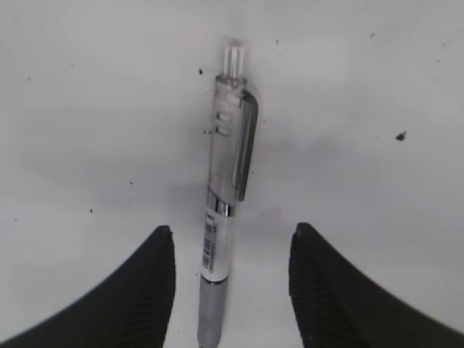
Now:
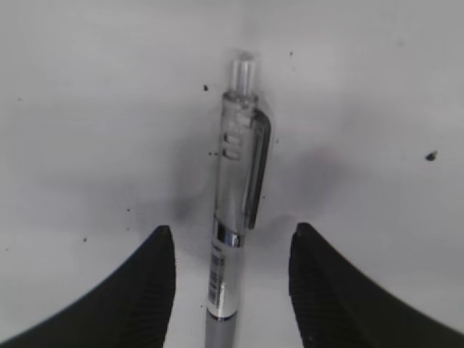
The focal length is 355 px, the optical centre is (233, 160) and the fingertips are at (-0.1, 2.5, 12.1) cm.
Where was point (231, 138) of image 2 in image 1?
[223, 116]
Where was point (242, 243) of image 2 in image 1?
[233, 213]
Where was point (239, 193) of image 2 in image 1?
[230, 167]
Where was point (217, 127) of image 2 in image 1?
[210, 107]
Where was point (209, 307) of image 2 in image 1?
[203, 273]
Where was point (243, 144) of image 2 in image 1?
[233, 122]
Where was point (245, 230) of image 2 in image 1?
[235, 202]
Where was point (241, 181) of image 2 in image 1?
[232, 156]
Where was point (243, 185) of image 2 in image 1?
[234, 160]
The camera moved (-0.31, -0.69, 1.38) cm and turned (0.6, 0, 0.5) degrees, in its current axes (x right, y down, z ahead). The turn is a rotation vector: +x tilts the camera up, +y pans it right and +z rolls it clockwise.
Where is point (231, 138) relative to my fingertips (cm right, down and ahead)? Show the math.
In image 1: (223, 116)
Lens distortion: small
Corrected for the turn = (223, 116) rotated by (-0.6, 0, -0.5) degrees = (223, 120)
Disparity in y = 120 − 138 = -18 px
Pixels from centre = 120 − 160 = -40 px
Depth = (focal length × move down − pixels from centre × move ahead) / disparity = (355 × (-0.69) − (-40) × 1.38) / (-18) = (-244.95 − (-55.2)) / (-18) = -189.75 / (-18) = 10.5 cm
Right of the camera = (x − centre x) × depth / focal length = (231 − 233) × 10.5 / 355 = -0.1 cm
Down from the camera = (y − centre y) × depth / focal length = (138 − 160) × 10.5 / 355 = -0.7 cm
Offset = (right, down, depth) − fingertips = (-0.1, -0.7, 10.5) − (-0.1, 2.5, 12.1) = (0.0, -3.2, -1.6) cm
Between the fingers? no
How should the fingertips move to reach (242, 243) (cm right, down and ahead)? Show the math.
In image 1: (233, 213)
Lens distortion: small
Corrected for the turn = (233, 213) rotated by (-0.6, 0, -0.5) degrees = (233, 217)
Disparity in y = 217 − 243 = -26 px
Pixels from centre = 217 − 160 = 57 px
Depth = (focal length × move down − pixels from centre × move ahead) / disparity = (355 × (-0.69) − 57 × 1.38) / (-26) = (-244.95 − 78.66) / (-26) = -323.61 / (-26) = 12.4 cm
Right of the camera = (x − centre x) × depth / focal length = (242 − 233) × 12.4 / 355 = 0.3 cm
Down from the camera = (y − centre y) × depth / focal length = (243 − 160) × 12.4 / 355 = 2.9 cm
Offset = (right, down, depth) − fingertips = (0.3, 2.9, 12.4) − (-0.1, 2.5, 12.1) = (0.4, 0.4, 0.3) cm
Between the fingers? yes
